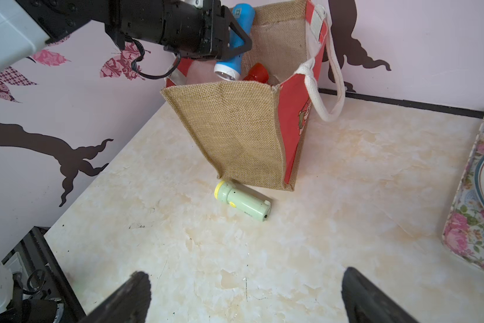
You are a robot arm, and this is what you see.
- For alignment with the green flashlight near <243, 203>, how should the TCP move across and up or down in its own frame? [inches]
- Left 0.3 in, down 5.8 in
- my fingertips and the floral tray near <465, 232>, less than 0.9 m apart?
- Yes
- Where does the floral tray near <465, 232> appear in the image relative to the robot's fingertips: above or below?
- Above
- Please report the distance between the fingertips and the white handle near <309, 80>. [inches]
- 9.1 in
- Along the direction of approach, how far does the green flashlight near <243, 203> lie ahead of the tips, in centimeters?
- 26.7 cm
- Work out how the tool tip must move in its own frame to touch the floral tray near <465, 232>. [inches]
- Right 13.2 in, down 5.0 in, forward 6.7 in
